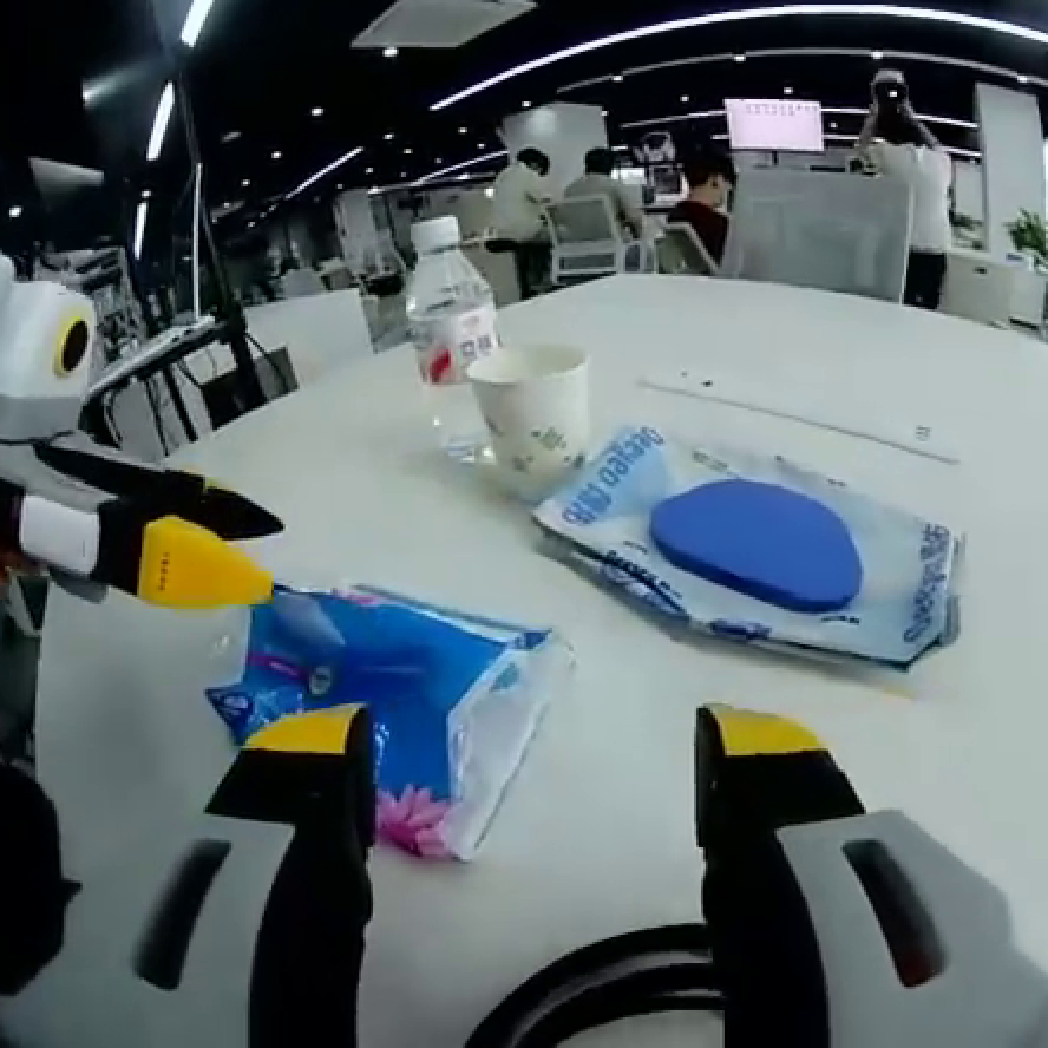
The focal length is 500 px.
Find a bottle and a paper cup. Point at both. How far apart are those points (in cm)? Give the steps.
Bottle: pixel (452, 315), depth ~ 32.0 cm
Paper cup: pixel (532, 388), depth ~ 27.1 cm
Difference across the image ~ 8.2 cm
Depth difference = 32.0 - 27.1 = 4.9 cm
Distance = sqrt(difference across the image**2 + depth difference**2) = sqrt(8.2**2 + 4.9**2) = 9.6 cm
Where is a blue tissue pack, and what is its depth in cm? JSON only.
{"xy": [452, 683], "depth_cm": 15.3}
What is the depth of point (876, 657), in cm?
15.7
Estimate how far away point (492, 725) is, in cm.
16.2
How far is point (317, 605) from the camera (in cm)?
18.7
